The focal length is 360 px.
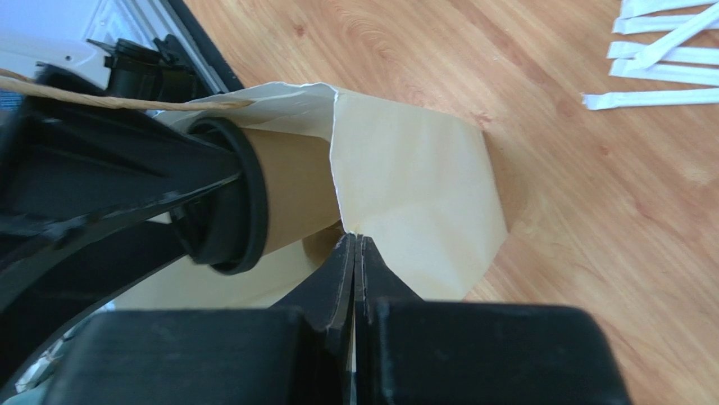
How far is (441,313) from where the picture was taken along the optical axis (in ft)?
0.112

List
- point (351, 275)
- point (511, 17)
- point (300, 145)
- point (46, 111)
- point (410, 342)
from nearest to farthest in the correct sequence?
point (410, 342) → point (351, 275) → point (46, 111) → point (300, 145) → point (511, 17)

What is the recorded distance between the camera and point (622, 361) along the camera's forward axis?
1.062 ft

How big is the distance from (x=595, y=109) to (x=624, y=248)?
12.7cm

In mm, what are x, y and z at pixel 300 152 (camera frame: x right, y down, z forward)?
(-32, -28, 210)

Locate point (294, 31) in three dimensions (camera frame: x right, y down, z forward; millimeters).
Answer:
(-79, -223, 475)

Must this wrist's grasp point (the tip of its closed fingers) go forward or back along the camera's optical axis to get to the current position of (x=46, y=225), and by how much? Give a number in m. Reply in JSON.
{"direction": "back", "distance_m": 0.041}

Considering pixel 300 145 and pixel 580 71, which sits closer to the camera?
pixel 300 145

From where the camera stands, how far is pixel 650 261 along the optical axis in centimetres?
30.9

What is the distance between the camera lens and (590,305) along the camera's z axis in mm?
333

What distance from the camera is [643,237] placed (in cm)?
31.1

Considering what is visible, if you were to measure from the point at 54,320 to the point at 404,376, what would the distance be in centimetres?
20.0

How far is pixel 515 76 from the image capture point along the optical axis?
352 millimetres

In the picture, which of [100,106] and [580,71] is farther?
[580,71]

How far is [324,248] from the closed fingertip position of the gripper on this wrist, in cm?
31.7

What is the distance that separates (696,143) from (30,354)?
453 mm

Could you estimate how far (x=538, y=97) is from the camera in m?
0.343

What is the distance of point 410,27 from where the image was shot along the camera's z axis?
0.400 meters

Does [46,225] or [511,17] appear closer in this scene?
[46,225]

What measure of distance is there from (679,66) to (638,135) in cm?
5.8

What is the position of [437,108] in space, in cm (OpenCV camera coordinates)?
(8.9, -10.0, 39.1)

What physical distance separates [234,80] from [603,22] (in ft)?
1.487

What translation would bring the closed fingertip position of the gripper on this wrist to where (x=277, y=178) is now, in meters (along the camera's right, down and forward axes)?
(-0.040, -0.029, 0.039)

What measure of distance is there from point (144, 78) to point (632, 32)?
0.531 meters

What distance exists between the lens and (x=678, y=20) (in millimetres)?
289

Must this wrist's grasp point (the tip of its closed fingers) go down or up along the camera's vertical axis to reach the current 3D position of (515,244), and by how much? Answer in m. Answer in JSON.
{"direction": "down", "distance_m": 0.026}

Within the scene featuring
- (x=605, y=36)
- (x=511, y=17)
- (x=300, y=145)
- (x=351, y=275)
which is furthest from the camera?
(x=511, y=17)
